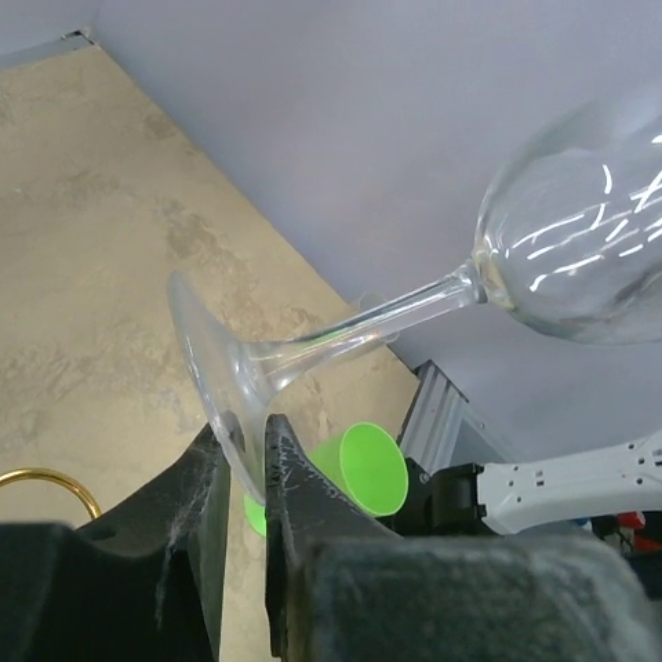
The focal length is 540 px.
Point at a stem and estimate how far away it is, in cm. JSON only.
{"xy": [457, 290], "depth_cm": 16.0}
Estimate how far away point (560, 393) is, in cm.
82.0
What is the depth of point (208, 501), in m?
0.087
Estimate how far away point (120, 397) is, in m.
0.553
